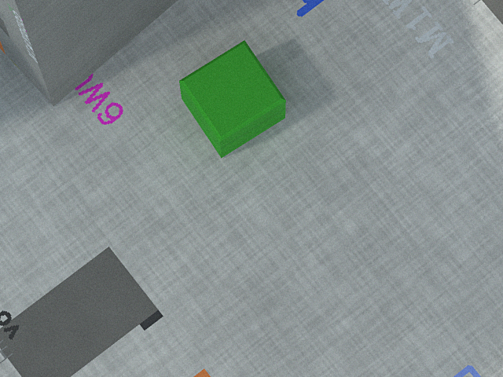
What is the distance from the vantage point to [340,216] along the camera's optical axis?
33.63 inches

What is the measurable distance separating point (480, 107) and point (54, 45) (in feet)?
0.625

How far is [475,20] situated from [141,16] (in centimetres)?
14.7

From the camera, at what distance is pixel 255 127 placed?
2.781ft

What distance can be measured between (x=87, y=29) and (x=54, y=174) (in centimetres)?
7.4

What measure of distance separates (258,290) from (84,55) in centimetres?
12.4

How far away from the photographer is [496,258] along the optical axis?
2.786ft

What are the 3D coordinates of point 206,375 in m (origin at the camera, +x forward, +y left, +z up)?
(0.838, 0.019, -0.078)

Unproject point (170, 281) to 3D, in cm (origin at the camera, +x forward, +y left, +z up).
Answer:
(84.8, 3.5, -4.0)

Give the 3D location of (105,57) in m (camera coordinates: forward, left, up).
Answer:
(0.866, 0.063, 0.057)

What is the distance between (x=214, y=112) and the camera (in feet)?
2.739

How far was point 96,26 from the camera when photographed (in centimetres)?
82.3

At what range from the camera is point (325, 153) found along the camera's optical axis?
861 mm

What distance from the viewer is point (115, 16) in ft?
2.729

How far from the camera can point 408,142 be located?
86.2 cm

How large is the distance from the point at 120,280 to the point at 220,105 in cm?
8.6

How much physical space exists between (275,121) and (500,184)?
0.329ft

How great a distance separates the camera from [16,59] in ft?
2.794
